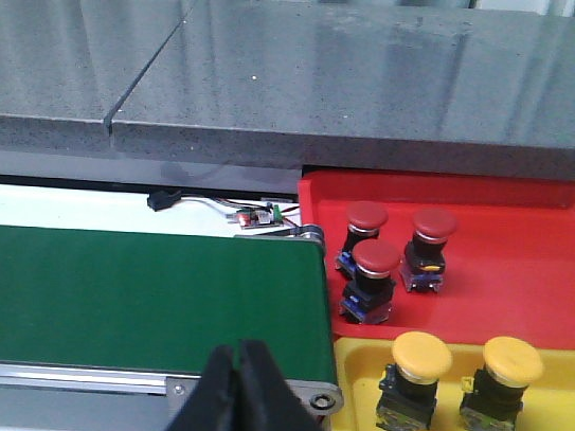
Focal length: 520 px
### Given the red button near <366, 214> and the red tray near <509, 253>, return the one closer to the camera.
the red button

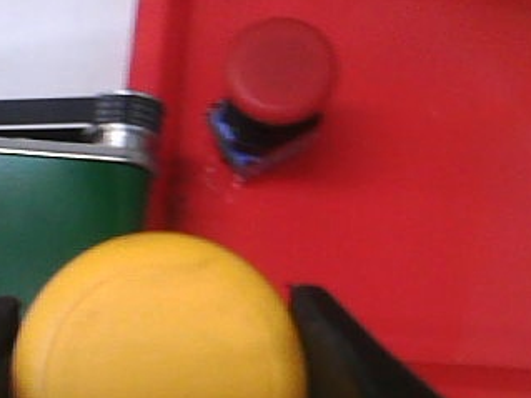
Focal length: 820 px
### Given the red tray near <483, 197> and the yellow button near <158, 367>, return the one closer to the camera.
the yellow button

